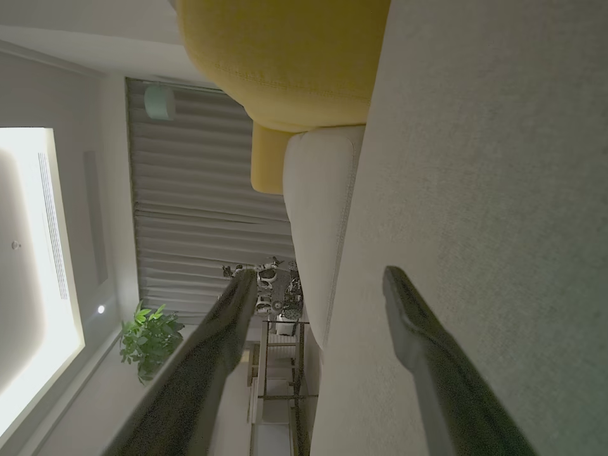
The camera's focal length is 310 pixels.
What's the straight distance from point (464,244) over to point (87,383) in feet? The 3D distance between point (464,244) and point (87,383) comes to 14.0 feet.
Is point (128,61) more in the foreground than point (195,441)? no
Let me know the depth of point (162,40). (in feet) The estimated depth of point (162,40) from the camera is 5.5 feet.
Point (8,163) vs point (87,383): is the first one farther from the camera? no
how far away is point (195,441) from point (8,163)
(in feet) Straight-line distance, point (8,163) to point (195,441): 10.7 feet.
